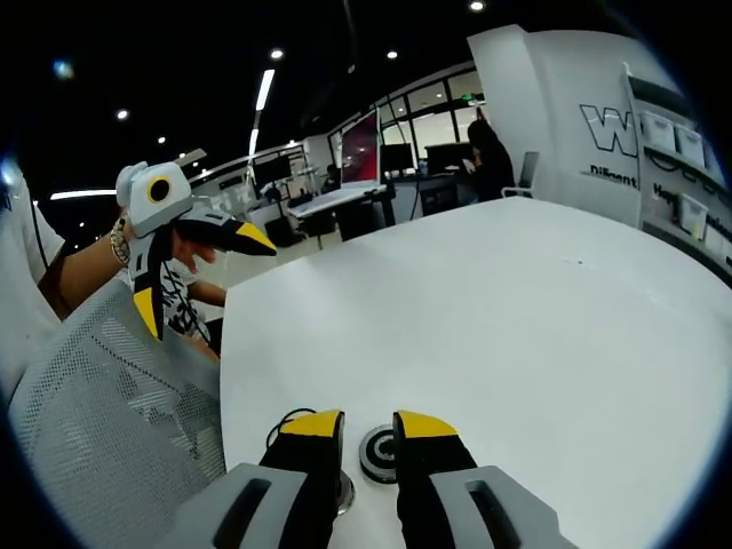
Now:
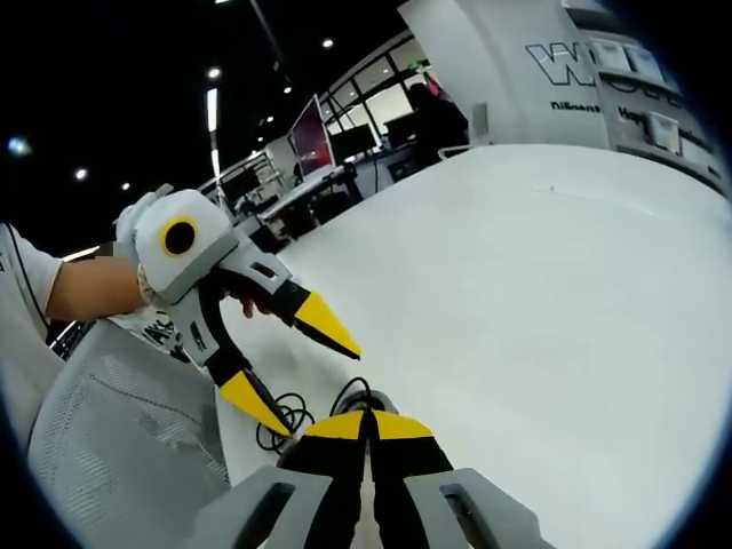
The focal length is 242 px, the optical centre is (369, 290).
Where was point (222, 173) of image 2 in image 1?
[256, 153]
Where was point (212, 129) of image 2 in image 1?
[258, 109]
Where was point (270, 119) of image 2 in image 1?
[318, 117]
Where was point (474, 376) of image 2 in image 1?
[480, 425]
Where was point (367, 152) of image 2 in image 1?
[402, 172]
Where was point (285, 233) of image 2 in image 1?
[302, 229]
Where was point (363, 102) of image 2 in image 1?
[409, 120]
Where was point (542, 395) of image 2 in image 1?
[533, 451]
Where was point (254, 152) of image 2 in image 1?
[292, 142]
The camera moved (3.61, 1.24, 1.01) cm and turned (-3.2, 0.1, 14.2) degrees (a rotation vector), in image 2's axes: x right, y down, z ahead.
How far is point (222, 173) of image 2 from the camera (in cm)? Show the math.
In image 1: (256, 153)
Lens distortion: too large to triangulate
Depth ≈ 377.9 cm
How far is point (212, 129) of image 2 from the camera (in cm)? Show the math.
In image 1: (258, 109)
Lens distortion: too large to triangulate
Depth ≈ 213.1 cm
